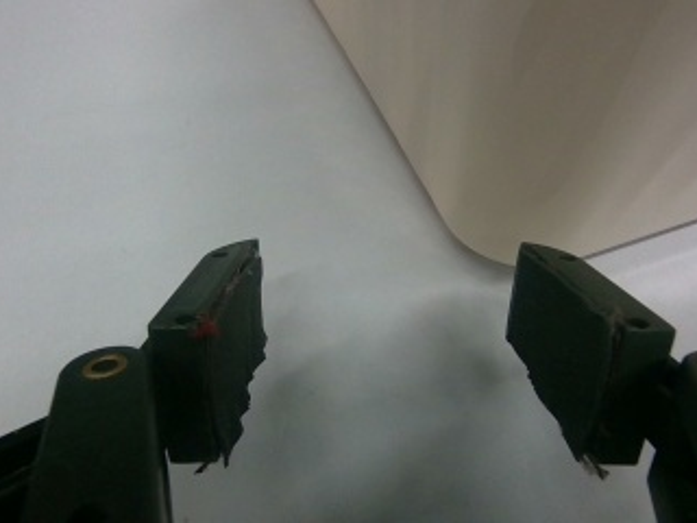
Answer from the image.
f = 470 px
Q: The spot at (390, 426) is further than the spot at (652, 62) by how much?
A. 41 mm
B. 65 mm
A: A
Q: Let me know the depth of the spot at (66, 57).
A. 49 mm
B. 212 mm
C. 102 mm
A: B
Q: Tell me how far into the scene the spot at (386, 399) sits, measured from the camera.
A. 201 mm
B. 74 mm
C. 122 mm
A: C
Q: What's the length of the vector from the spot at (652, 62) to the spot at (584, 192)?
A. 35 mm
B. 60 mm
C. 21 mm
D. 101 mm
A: A
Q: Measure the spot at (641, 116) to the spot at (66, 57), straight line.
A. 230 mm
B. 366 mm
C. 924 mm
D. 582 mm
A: A
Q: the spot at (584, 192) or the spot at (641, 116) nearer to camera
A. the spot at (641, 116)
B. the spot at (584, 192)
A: A
